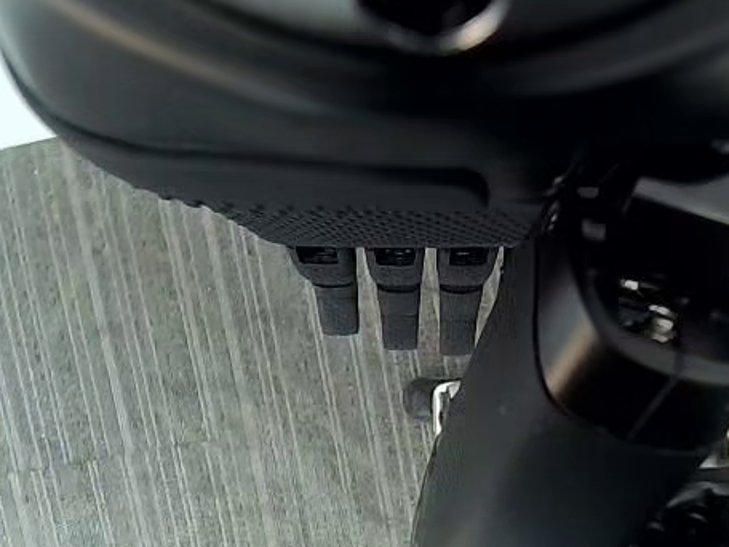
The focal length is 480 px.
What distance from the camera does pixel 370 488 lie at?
1.946 feet

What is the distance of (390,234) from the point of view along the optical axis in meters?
0.09

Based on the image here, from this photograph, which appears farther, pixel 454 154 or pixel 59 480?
pixel 59 480

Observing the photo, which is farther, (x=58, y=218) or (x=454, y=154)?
(x=58, y=218)

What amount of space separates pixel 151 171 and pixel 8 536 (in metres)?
0.81

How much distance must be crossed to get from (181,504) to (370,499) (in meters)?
0.24

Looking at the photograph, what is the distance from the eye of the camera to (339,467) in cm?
59.9

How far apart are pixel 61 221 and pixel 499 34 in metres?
0.72

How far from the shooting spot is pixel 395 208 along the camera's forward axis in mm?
73

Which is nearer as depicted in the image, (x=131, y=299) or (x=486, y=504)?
(x=486, y=504)

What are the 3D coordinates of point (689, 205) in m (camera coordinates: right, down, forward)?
(0.037, -0.008, 0.052)

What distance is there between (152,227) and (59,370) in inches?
8.35

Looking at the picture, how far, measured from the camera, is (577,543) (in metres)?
0.07

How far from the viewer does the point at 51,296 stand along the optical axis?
0.66 meters

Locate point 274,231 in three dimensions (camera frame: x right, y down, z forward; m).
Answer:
(-0.016, -0.007, 0.093)

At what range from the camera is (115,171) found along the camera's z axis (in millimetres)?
70

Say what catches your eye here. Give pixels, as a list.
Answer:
- floor (95, 443)

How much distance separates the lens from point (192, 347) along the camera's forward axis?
0.63 metres
